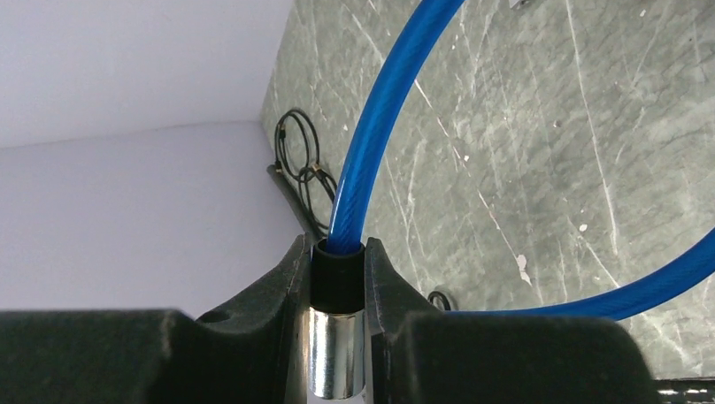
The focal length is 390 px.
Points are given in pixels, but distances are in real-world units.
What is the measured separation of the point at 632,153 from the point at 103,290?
81.9 centimetres

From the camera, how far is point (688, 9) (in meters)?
0.247

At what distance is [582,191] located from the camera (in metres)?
0.332

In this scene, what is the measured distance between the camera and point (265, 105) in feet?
3.055

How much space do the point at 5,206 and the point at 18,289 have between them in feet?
0.534

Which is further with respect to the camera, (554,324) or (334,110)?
(334,110)

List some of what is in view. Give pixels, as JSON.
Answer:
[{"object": "blue cable", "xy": [375, 133]}]

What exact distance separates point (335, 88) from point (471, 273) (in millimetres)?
366

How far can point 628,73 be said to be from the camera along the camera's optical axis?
0.283m

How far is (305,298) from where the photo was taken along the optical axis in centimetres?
8.6

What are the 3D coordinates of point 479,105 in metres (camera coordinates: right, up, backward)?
(0.128, 0.102, -0.403)

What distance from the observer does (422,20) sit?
0.381ft

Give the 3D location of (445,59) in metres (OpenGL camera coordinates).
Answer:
(0.099, 0.159, -0.427)

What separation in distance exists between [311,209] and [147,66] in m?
0.414

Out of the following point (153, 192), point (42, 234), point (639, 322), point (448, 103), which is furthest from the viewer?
point (153, 192)

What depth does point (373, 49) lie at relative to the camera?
0.528 meters

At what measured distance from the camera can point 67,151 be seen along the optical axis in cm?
78.3

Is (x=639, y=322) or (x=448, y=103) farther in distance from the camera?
(x=448, y=103)
